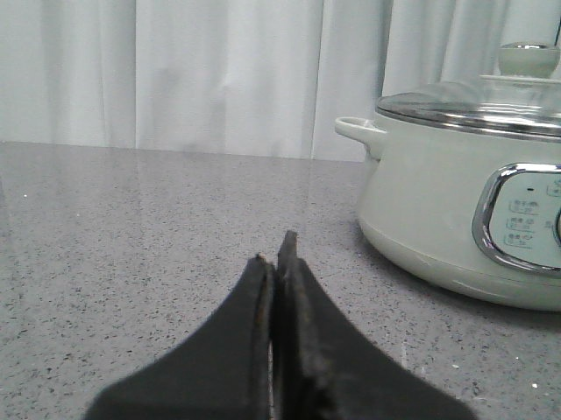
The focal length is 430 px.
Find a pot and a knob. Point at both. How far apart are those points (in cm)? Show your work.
Pot: at (456, 220), depth ≈ 30.6 cm
Knob: at (528, 59), depth ≈ 34.9 cm
Difference across the image ≈ 14.7 cm
Depth difference = 34.9 - 30.6 = 4.3 cm
Distance = √(difference across the image² + depth difference²) = √(14.7² + 4.3²) = 15.3 cm
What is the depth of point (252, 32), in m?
0.726
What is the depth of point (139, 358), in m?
0.254
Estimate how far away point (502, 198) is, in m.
0.283
